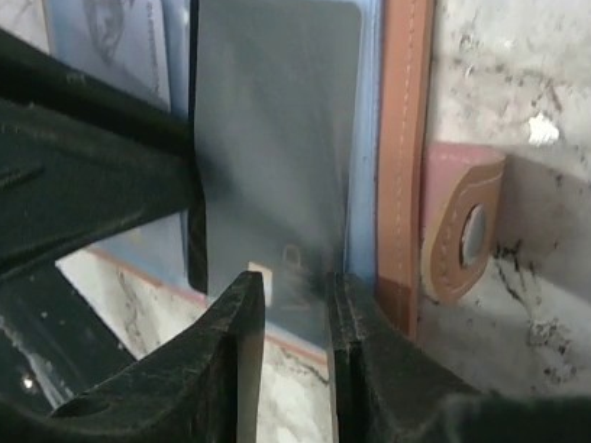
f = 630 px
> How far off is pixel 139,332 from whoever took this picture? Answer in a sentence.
The estimated depth of pixel 139,332 from the camera is 9.6 inches.
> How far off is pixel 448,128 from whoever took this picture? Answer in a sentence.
The estimated depth of pixel 448,128 from the camera is 5.1 inches.
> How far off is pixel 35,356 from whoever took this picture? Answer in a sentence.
The estimated depth of pixel 35,356 from the camera is 12.6 inches.
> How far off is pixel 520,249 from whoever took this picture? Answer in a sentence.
The estimated depth of pixel 520,249 from the camera is 4.8 inches.
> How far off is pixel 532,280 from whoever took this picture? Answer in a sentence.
The estimated depth of pixel 532,280 from the camera is 4.8 inches.
